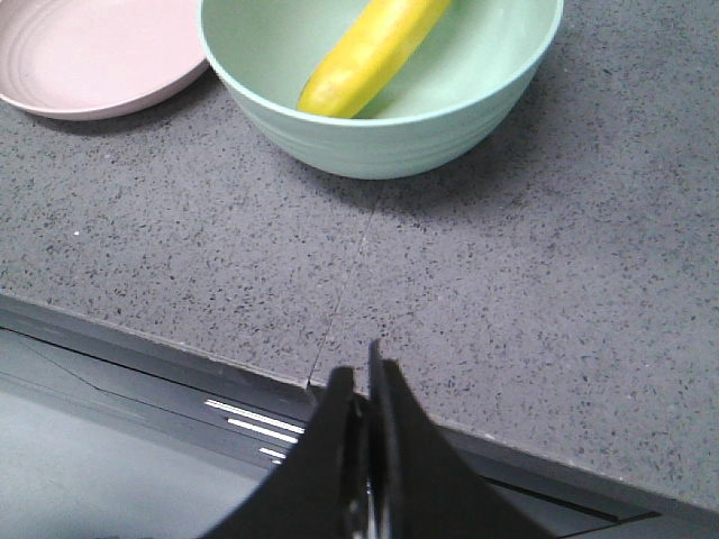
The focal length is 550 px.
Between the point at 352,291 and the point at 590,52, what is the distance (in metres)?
0.250

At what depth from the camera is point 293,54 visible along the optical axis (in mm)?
373

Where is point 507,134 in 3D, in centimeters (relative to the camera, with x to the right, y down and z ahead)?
(10.0, -8.1, 36.6)

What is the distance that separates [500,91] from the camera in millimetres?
256

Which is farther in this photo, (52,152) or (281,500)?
(52,152)

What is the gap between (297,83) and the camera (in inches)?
14.58

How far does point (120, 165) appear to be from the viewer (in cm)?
37.4

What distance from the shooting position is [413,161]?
0.287 metres

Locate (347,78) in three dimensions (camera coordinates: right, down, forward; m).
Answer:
(-0.005, -0.107, 0.334)

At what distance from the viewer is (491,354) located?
29.4cm

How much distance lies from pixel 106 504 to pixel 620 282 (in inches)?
38.65

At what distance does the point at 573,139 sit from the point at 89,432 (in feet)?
3.308

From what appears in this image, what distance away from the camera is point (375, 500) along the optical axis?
3.90 inches

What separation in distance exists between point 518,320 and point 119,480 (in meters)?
0.933

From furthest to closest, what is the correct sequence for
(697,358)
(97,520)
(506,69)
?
1. (97,520)
2. (506,69)
3. (697,358)

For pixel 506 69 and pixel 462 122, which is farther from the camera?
pixel 506 69

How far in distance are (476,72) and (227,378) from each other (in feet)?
0.826

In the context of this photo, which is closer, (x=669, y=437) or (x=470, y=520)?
(x=470, y=520)

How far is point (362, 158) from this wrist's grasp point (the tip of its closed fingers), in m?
0.183

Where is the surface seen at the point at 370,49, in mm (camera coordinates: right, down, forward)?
(8, -125, 335)

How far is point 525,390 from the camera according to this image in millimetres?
284

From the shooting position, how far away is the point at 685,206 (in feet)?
1.083

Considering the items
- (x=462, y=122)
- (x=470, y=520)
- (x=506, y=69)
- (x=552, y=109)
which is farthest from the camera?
(x=552, y=109)

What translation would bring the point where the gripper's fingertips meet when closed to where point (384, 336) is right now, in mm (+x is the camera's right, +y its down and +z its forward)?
(13, 12, 187)

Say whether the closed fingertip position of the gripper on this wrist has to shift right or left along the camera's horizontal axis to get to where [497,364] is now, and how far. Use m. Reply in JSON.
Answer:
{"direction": "right", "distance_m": 0.071}

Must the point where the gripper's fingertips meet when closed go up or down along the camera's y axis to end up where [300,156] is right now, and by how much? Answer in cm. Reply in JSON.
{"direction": "up", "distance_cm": 8.8}

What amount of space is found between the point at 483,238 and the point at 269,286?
130mm
